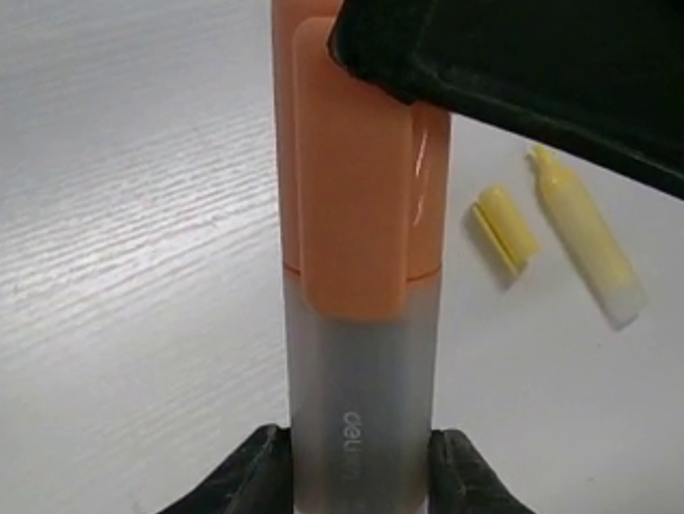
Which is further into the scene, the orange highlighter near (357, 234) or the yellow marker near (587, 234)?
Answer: yellow marker
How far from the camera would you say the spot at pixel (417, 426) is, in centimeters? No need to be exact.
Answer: 14
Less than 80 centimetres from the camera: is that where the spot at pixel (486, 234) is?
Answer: yes
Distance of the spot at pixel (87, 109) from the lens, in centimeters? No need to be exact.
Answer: 37
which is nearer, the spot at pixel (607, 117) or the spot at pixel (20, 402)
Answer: spot at pixel (607, 117)
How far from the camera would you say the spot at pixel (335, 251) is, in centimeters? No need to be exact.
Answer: 12
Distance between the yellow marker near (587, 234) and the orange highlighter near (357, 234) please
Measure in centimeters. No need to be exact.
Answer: 34
